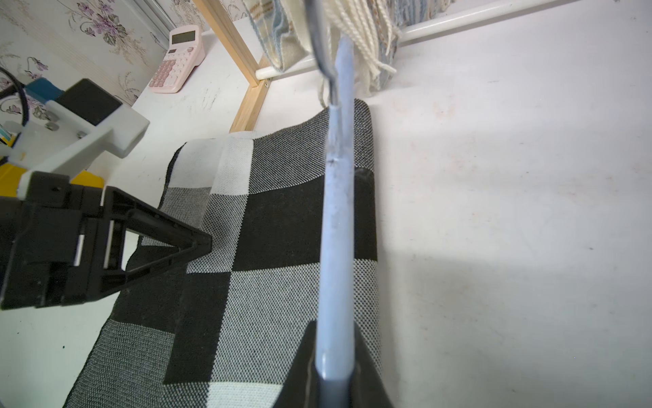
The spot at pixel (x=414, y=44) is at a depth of 27.6cm.
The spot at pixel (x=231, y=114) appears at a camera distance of 36.2cm.
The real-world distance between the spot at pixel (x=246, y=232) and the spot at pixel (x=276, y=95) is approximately 20.7cm.
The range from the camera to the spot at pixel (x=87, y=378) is 22.3cm.
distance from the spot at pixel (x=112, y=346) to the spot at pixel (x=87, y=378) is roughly 3.1cm
